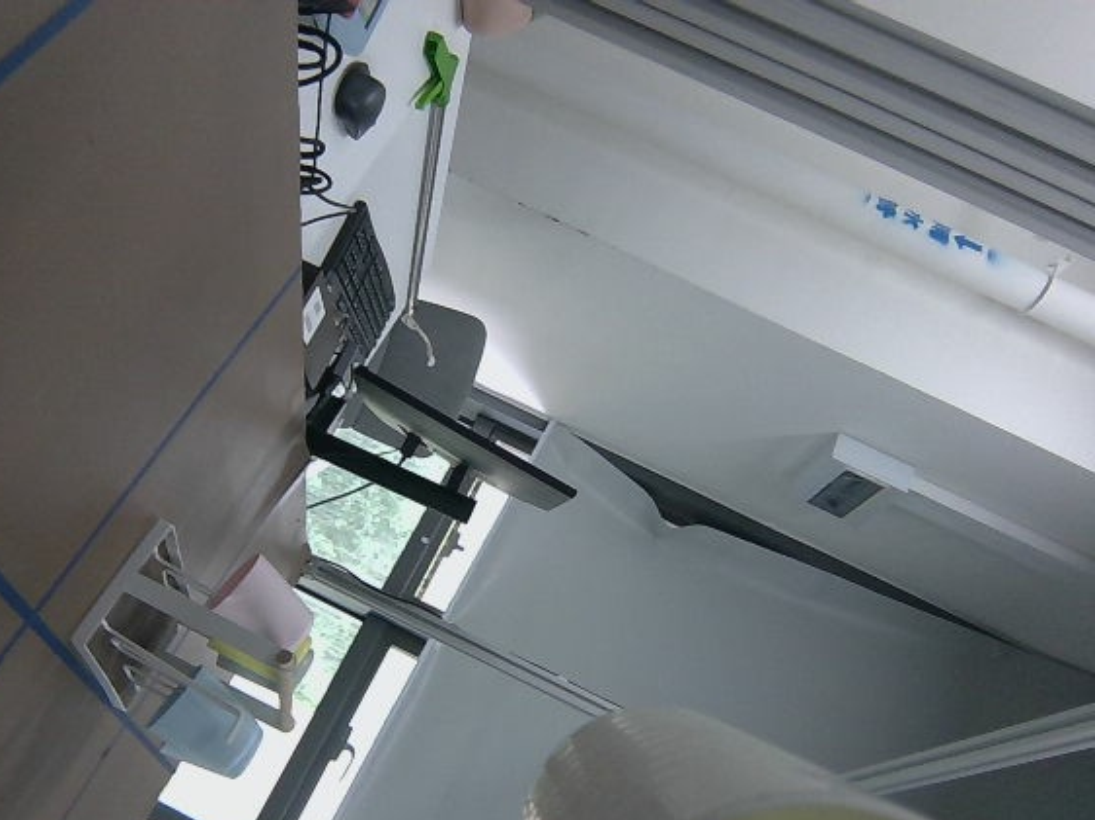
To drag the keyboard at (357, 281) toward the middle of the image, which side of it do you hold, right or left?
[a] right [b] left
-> a
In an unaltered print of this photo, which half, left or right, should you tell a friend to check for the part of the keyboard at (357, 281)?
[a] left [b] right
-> a
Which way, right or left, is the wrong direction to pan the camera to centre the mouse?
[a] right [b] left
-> a
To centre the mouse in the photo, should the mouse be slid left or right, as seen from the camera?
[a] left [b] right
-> b
